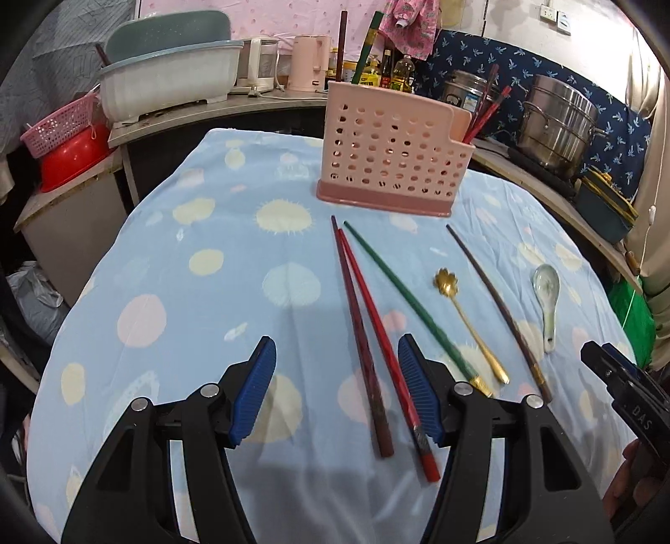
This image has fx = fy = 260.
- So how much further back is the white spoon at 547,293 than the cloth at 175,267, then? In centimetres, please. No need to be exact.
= 3
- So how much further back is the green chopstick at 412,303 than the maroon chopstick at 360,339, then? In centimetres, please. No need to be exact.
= 3
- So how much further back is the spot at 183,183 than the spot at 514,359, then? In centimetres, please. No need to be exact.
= 13
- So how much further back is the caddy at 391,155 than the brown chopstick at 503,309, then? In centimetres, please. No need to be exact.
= 5
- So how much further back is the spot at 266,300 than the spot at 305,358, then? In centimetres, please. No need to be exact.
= 3
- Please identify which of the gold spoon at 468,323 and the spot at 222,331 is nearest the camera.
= spot at 222,331
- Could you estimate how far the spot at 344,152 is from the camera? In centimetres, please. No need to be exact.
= 27
